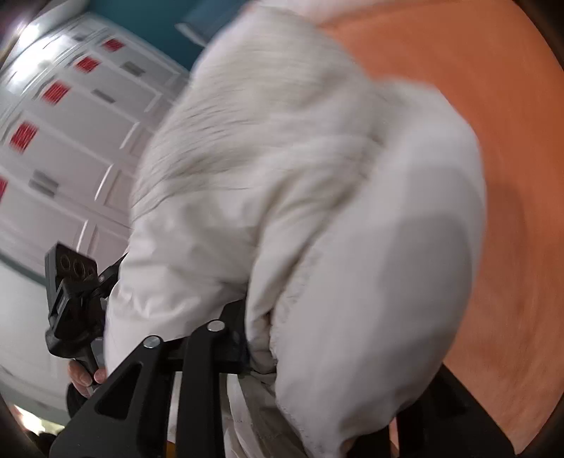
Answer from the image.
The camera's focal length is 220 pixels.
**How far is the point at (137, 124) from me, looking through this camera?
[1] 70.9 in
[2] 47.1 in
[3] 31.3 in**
[2]

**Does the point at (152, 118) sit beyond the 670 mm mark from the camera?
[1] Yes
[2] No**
[1]

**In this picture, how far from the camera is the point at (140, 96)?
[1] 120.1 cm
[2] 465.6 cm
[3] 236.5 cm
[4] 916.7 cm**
[1]

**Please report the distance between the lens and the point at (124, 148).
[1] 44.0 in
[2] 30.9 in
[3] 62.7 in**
[1]

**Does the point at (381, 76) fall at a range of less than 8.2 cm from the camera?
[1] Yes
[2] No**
[2]

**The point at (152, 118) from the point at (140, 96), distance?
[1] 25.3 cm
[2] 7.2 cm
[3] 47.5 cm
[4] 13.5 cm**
[1]

